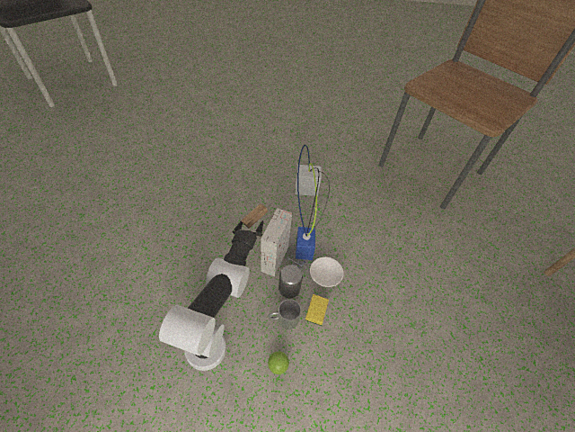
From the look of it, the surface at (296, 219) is 1.54 m from the camera.
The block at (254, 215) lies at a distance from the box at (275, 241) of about 0.15 m.
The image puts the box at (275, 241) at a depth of 1.17 m.
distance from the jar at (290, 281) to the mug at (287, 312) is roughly 0.13 m
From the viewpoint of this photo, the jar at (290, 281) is 1.21 m away.
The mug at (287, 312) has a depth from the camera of 1.25 m.
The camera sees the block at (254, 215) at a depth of 1.26 m.
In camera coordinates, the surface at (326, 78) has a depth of 2.34 m.
